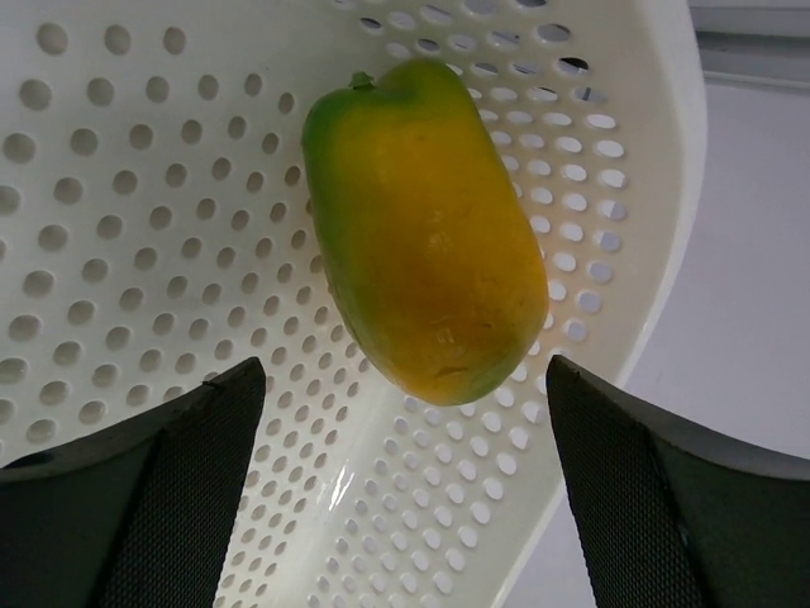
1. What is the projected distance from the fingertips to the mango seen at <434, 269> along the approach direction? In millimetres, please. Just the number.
6
